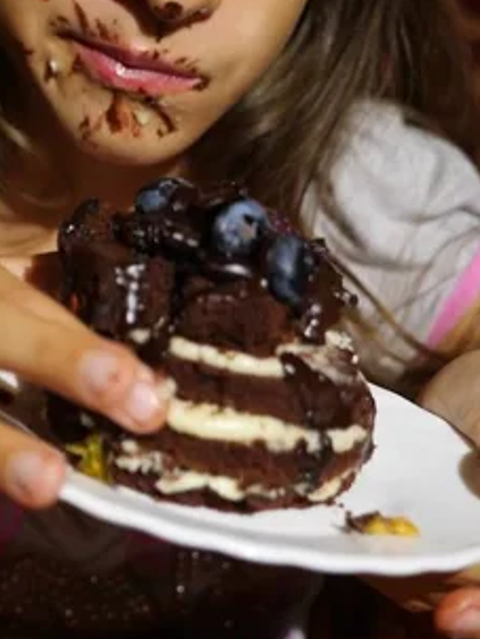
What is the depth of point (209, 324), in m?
0.358
